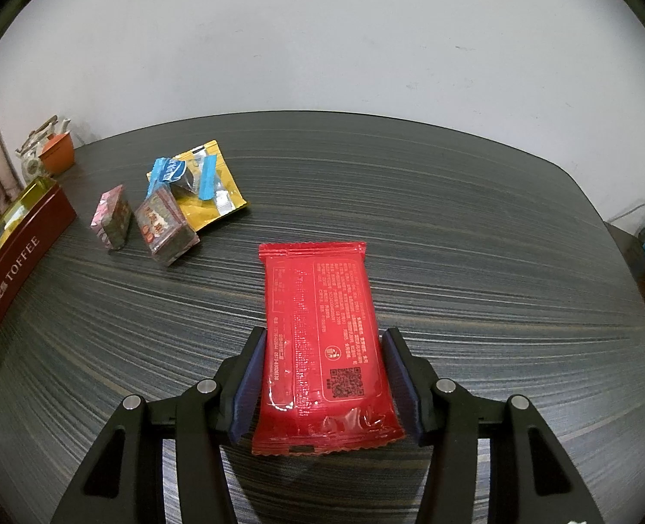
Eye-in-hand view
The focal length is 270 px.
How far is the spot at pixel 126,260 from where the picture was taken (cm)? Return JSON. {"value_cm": 16}
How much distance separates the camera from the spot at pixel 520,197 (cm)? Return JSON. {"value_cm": 22}
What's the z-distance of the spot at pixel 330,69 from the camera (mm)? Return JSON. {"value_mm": 289}
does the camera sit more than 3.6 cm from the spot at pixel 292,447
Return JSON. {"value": true}
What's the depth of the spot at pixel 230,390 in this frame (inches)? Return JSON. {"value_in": 3}
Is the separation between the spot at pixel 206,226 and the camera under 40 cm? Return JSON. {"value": true}
